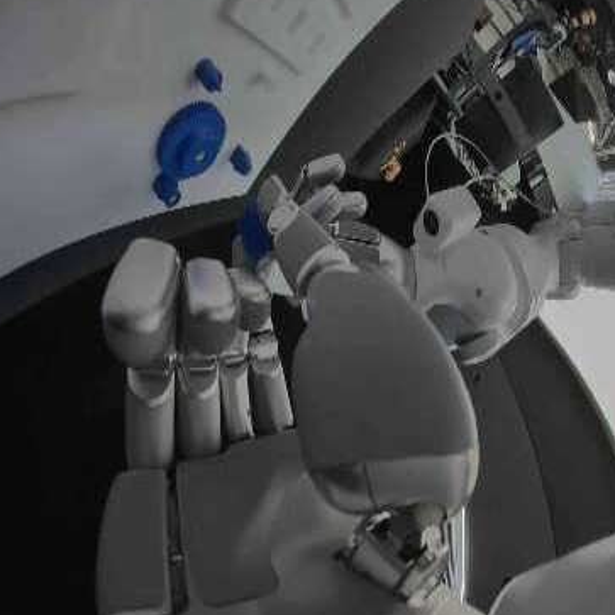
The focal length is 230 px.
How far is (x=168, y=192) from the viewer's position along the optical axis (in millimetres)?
162

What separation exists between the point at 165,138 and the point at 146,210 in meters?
0.076

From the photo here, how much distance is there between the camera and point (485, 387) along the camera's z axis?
192.8 cm

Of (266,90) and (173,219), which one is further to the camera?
(173,219)

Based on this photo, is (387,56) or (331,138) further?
(331,138)

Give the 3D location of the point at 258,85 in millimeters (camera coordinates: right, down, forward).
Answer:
(-40, -155, 160)

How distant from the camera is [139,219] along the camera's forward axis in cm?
18.6

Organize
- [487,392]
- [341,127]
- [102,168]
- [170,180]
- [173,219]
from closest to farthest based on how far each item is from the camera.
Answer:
[102,168] < [170,180] < [173,219] < [341,127] < [487,392]

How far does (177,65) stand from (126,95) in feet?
0.113

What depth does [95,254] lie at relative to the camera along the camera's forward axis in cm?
16.3

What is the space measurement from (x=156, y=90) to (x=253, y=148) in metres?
0.151

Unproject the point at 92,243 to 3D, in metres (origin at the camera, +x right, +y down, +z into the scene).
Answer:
(-0.197, -0.047, 0.149)

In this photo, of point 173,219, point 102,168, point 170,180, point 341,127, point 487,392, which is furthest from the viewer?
point 487,392

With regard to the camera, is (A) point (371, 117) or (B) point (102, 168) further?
(A) point (371, 117)

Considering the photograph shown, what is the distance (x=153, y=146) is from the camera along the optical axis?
129 mm

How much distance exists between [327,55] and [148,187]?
20.2cm

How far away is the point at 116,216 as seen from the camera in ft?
0.480

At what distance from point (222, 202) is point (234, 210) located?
0.176 ft

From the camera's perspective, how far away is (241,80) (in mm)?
142

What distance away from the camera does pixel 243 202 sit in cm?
34.9

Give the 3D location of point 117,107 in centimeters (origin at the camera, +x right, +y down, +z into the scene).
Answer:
(-10.9, -9.3, 8.4)

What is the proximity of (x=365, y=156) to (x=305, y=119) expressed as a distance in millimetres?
1162

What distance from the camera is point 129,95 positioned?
8.5cm
